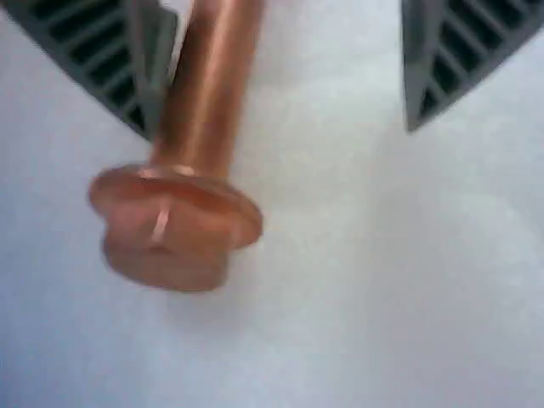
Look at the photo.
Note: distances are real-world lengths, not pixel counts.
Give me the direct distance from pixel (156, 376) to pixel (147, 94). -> 10.6 centimetres
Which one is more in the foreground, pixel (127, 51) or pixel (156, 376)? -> pixel (127, 51)
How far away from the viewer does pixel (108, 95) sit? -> 8.2 centimetres
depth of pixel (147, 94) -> 8.9 centimetres
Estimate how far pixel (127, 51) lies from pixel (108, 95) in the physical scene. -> 1.0 centimetres
